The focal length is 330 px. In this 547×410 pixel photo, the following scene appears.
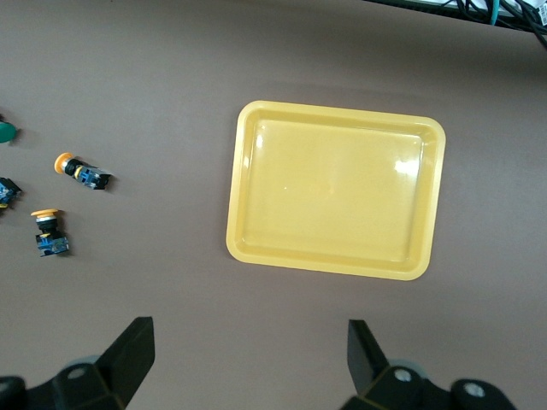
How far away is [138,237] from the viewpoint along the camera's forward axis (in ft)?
1.907

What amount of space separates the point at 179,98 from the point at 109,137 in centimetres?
14.2

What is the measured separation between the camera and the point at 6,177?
1.925 feet

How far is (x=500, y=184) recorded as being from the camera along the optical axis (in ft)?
1.792

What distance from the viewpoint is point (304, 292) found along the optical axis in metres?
0.572

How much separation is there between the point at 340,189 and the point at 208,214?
229 mm

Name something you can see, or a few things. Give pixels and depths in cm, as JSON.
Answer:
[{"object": "yellow buttons", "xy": [49, 231], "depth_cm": 56.0}, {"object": "yellow tray", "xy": [337, 190], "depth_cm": 55.8}]

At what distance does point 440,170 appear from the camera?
0.531 m

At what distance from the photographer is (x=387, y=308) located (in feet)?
1.856

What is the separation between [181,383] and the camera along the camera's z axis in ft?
1.940

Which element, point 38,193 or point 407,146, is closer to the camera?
point 407,146

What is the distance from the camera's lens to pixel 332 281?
1.864 ft

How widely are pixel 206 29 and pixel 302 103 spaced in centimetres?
20.6

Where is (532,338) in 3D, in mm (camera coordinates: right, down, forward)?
(437, 225, 557)

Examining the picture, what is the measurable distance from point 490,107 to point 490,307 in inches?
13.28

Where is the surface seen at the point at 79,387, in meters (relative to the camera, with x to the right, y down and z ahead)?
(-0.059, 0.055, 0.099)

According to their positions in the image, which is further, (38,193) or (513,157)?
(38,193)
